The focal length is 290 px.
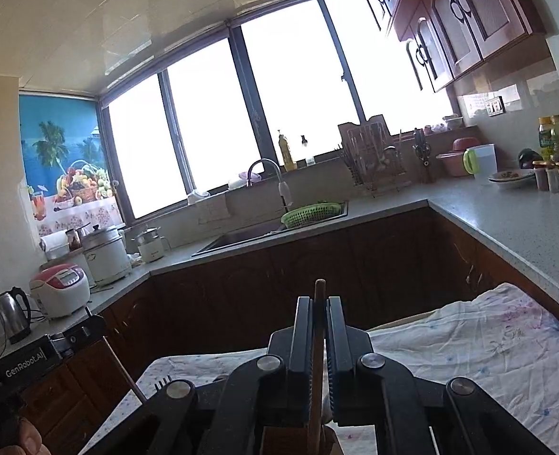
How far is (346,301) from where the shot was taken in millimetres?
1257

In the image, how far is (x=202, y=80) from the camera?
194.4 cm

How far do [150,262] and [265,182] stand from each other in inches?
34.78

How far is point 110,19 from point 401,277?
213.2 centimetres

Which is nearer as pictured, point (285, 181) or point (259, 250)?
point (259, 250)

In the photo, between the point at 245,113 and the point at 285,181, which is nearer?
the point at 285,181

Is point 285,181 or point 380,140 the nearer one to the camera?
point 380,140

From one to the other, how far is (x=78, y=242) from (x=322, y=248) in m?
1.541

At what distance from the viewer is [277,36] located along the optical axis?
68.86 inches

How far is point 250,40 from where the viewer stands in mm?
1797

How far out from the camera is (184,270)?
1.412 meters

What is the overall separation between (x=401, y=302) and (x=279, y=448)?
117.2 centimetres

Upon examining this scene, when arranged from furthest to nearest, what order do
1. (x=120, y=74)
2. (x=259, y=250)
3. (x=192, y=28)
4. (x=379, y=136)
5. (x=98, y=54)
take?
(x=120, y=74), (x=192, y=28), (x=98, y=54), (x=379, y=136), (x=259, y=250)

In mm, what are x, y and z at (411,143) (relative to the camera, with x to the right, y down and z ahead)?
(691, -450, 1393)

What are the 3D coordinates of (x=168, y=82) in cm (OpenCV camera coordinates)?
(-90.9, -113.4, 200.1)

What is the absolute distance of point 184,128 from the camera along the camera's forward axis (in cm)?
205.9

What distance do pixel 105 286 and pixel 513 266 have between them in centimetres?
175.1

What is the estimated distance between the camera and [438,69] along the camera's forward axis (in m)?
1.092

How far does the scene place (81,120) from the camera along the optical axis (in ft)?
6.179

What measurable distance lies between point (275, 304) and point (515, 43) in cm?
138.3

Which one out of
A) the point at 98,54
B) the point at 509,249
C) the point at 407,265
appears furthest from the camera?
the point at 98,54

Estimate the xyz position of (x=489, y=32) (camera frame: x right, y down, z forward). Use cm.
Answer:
(61.3, -60.5, 56.4)

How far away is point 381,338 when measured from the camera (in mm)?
434
